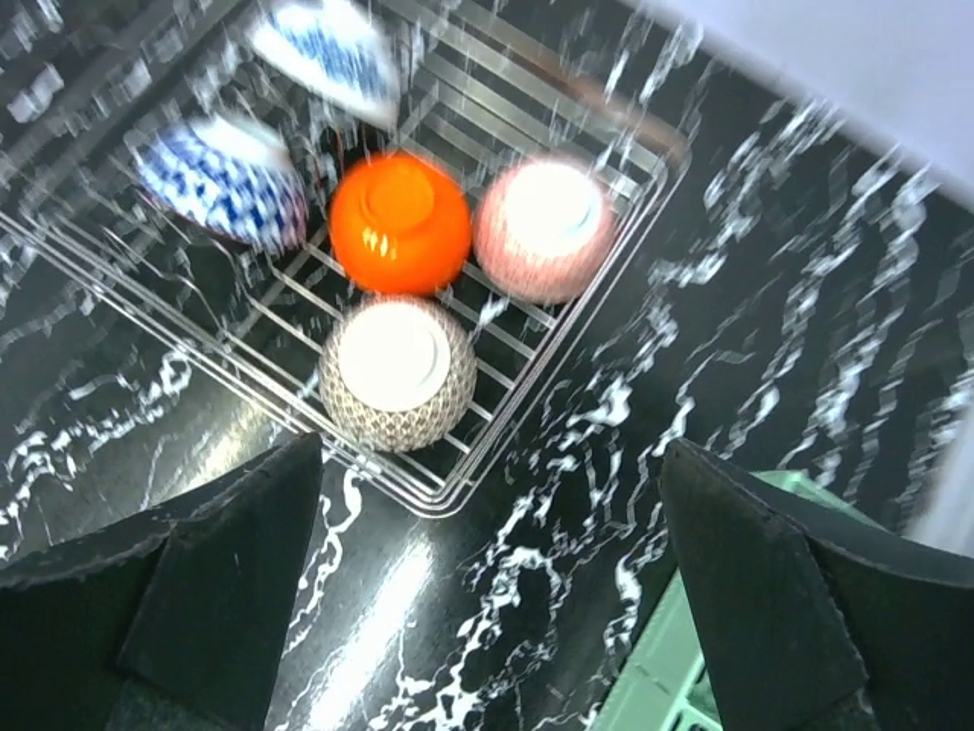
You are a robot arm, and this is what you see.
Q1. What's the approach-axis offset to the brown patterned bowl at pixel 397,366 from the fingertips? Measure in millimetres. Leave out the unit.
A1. 177

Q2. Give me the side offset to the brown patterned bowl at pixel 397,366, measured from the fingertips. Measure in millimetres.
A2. 60 to the left

